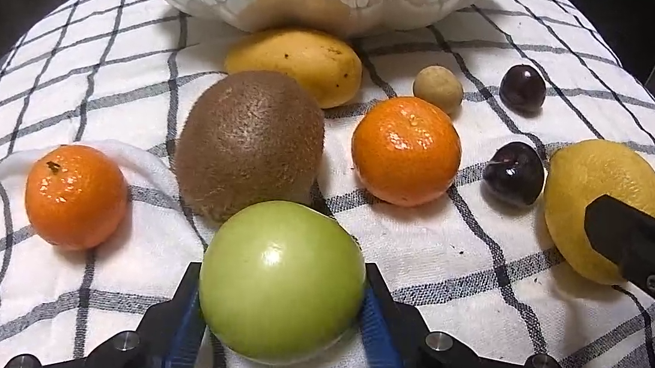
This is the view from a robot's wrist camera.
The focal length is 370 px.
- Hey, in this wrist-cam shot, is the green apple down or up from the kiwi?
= down
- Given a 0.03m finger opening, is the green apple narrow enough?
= no
